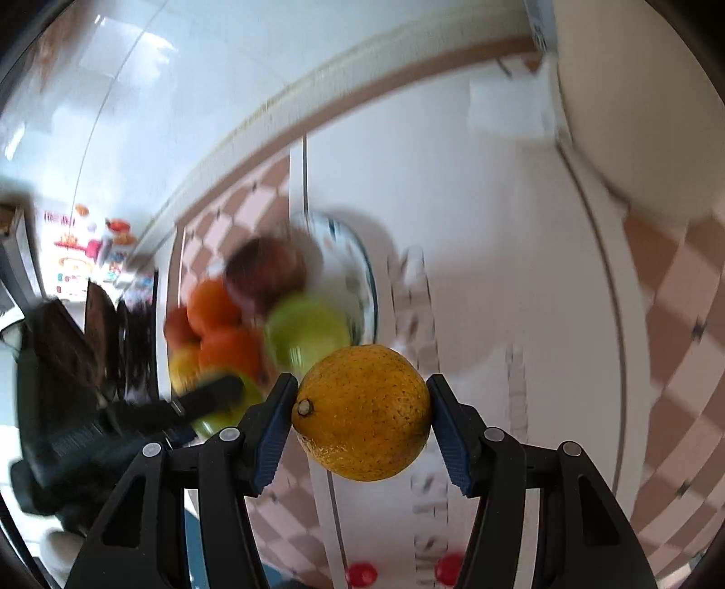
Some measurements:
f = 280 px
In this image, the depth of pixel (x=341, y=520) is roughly 19.5 cm.
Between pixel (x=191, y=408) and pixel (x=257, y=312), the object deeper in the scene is pixel (x=257, y=312).
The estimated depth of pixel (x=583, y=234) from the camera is 13.1 cm.
